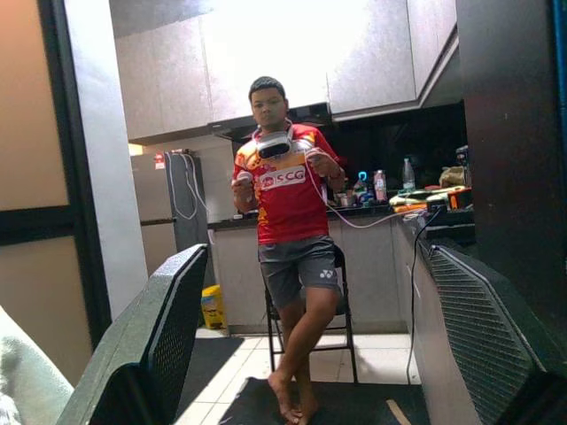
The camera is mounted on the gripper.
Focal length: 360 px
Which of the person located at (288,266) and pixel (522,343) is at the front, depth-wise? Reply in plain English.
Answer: Of the person located at (288,266) and pixel (522,343), the camera is closer to pixel (522,343).
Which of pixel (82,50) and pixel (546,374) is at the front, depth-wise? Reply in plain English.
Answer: Of pixel (82,50) and pixel (546,374), the camera is closer to pixel (546,374).
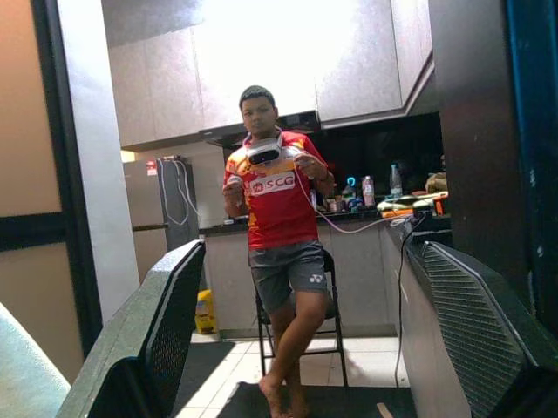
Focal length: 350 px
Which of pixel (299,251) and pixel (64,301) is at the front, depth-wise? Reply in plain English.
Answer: Of pixel (299,251) and pixel (64,301), the camera is closer to pixel (64,301).
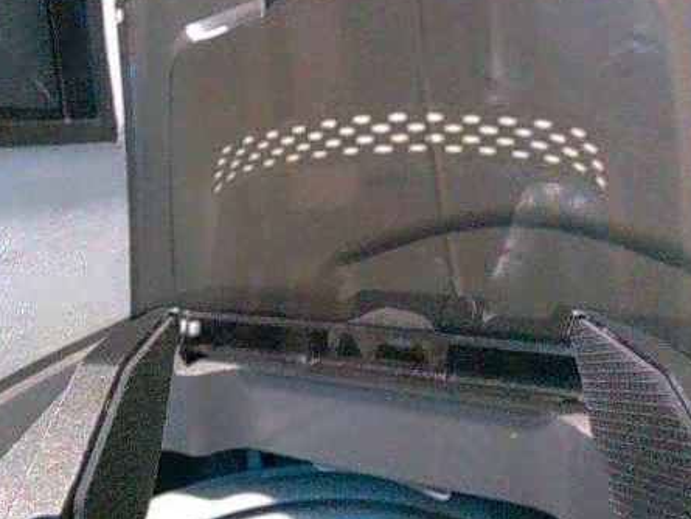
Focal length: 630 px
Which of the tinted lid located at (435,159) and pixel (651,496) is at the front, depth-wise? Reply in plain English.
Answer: Of the tinted lid located at (435,159) and pixel (651,496), the camera is closer to pixel (651,496).
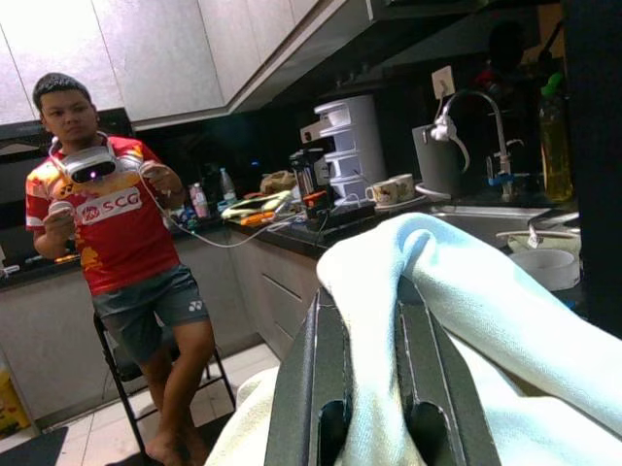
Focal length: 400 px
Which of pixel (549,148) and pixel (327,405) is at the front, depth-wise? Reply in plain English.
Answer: Of pixel (549,148) and pixel (327,405), the camera is closer to pixel (327,405).
